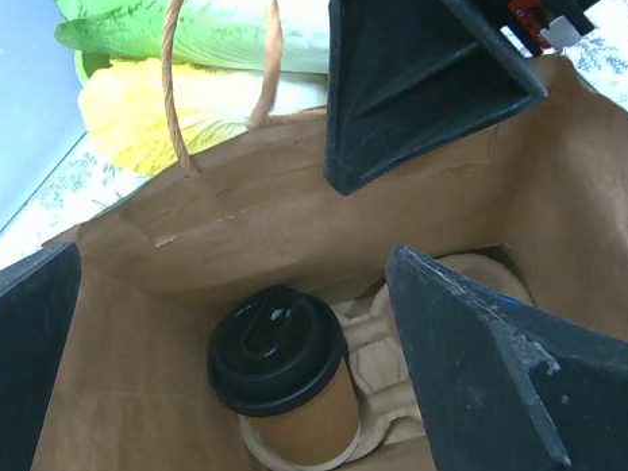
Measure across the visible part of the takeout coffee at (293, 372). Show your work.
Actual size ≈ 11.2 cm
Opposite edges: (232, 312), (357, 434)
Apparent size = √((357 − 232)² + (434 − 312)²) = 175 px
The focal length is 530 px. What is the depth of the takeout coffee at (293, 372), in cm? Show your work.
Depth = focal length × actual size / apparent size = 530 × 11.2 / 175 = 33.9 cm
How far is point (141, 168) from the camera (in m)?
0.417
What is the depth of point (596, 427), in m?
0.064
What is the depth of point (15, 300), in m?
0.109
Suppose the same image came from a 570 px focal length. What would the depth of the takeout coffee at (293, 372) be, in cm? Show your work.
Depth = focal length × actual size / apparent size = 570 × 11.2 / 175 = 36.5 cm
